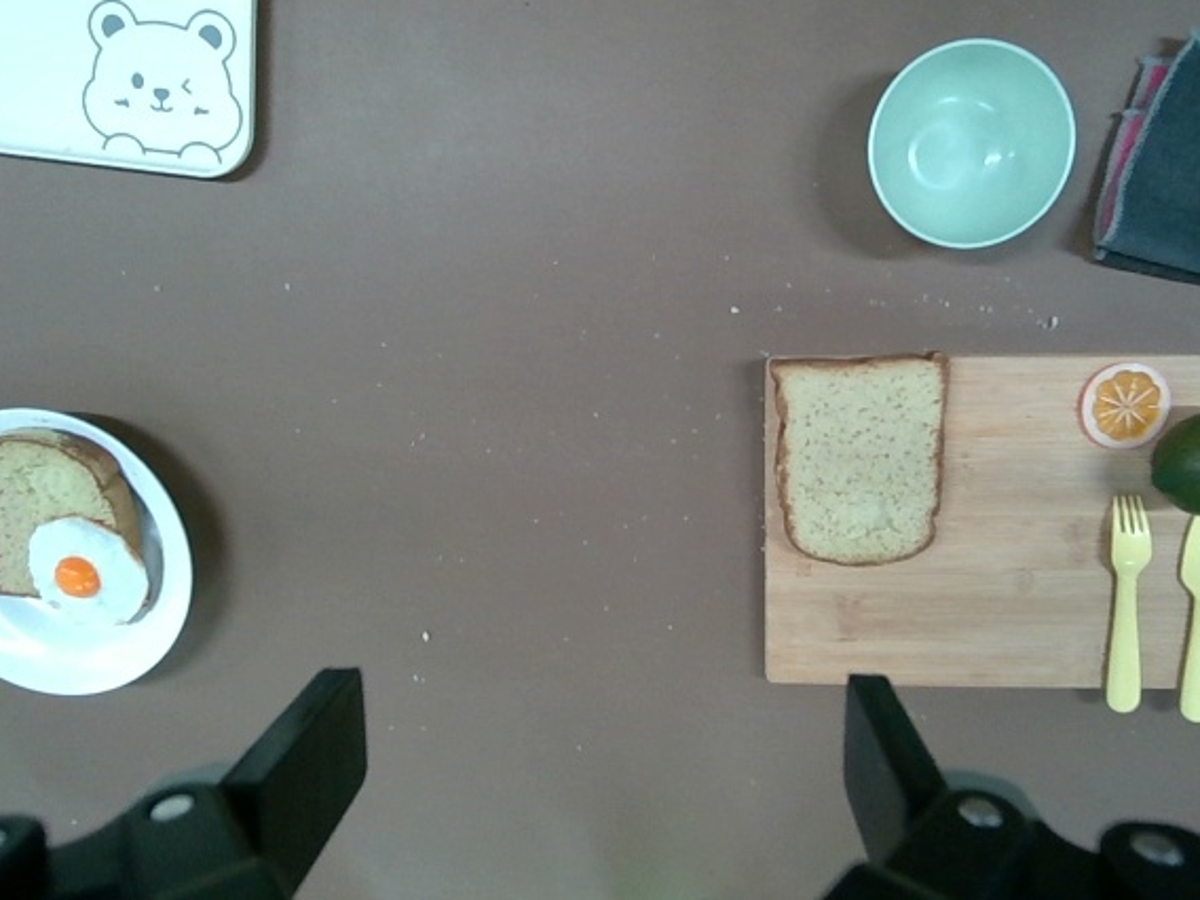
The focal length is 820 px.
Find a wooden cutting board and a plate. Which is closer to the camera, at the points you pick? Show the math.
Wooden cutting board: at (1006, 603), depth ≈ 56.9 cm
Plate: at (39, 651), depth ≈ 63.4 cm
Depths: 56.9 < 63.4
Answer: wooden cutting board
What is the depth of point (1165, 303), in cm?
53.6
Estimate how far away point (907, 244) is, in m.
0.54
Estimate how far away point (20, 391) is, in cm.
61.8
